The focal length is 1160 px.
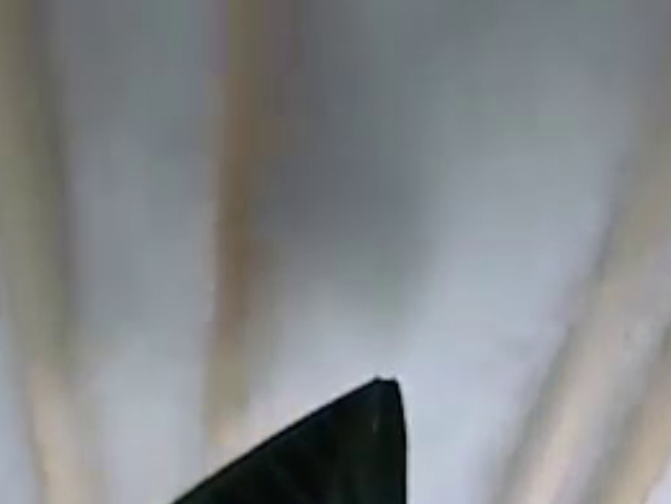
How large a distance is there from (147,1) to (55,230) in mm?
29

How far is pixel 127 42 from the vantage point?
133mm

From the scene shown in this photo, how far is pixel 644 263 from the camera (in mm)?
137

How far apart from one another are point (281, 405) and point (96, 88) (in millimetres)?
44

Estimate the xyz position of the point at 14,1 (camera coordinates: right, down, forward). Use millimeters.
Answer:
(-35, -27, 133)

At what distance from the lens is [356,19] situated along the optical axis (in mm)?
131

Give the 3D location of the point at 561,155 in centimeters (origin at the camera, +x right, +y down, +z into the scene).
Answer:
(2.6, -1.1, 13.4)

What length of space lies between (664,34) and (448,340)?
0.146ft

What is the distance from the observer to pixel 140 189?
0.139 metres

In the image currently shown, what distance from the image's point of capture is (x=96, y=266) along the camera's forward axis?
142 millimetres

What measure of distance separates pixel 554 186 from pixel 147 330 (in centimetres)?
5.2

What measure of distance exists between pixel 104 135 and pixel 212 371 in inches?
1.23

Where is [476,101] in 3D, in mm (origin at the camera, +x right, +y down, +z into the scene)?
(16, -17, 132)

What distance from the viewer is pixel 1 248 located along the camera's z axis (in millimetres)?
142

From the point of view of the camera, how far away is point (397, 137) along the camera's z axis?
13.5 centimetres

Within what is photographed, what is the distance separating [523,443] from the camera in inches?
5.73

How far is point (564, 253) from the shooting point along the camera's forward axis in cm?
13.7

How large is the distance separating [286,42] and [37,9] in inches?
1.07
